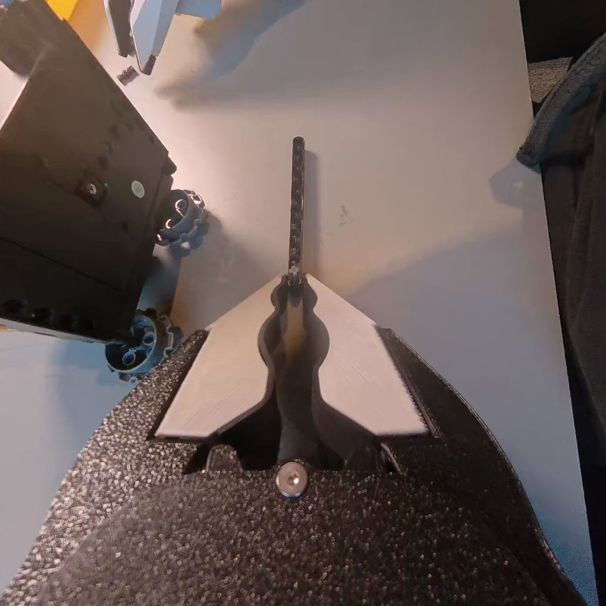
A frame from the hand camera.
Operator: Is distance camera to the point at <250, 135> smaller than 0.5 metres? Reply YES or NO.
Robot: YES.
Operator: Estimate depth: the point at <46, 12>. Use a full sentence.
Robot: The range from the camera to the point at <46, 12> is 0.091 metres.
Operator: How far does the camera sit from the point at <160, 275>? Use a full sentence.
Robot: From the viewpoint of this photo, the point at <160, 275> is 0.174 metres away.
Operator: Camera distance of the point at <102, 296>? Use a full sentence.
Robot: In this image, the depth of the point at <102, 296> is roughly 0.111 metres.
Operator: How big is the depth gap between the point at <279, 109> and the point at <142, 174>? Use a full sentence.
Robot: The offset in depth of the point at <279, 109> relative to the point at <142, 174> is 0.063 metres.
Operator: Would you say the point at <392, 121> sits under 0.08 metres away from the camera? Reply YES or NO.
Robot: NO.
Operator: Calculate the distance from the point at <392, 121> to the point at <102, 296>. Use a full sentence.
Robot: The point at <102, 296> lies at a distance from the point at <392, 121> of about 0.190 metres.
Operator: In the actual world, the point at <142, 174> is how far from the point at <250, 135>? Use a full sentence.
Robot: Between the point at <142, 174> and the point at <250, 135>, the distance is 0.092 metres.
